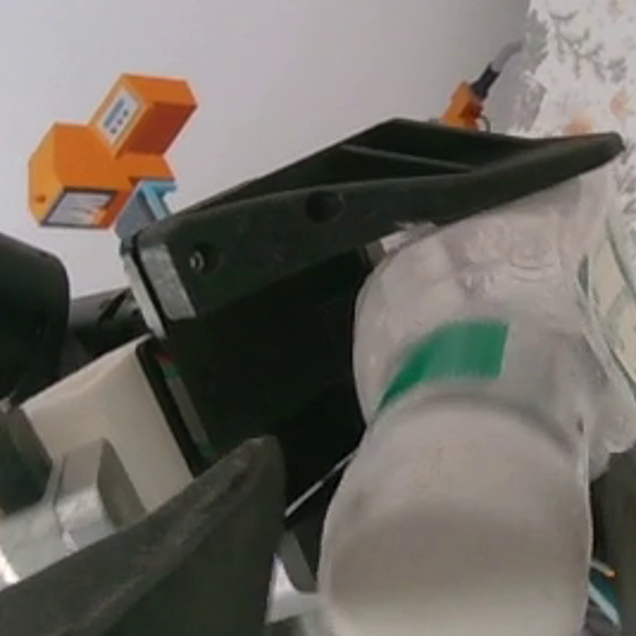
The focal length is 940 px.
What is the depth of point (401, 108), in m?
0.776
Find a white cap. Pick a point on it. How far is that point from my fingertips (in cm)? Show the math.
Where the fingertips would meet: at (441, 460), depth ≈ 14.9 cm
White cap: at (456, 544), depth ≈ 14.0 cm
Ahead = object depth − fingertip depth = 14.0 − 14.9 = -0.9 cm
Right of the fingertips ≈ 0.2 cm
Down from the fingertips ≈ 1.1 cm
Distance = √(ahead² + right² + down²) = √((-0.9)² + 0.2² + 1.1²) = 1.4 cm
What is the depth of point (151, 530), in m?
0.103
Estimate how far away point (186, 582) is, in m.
0.095
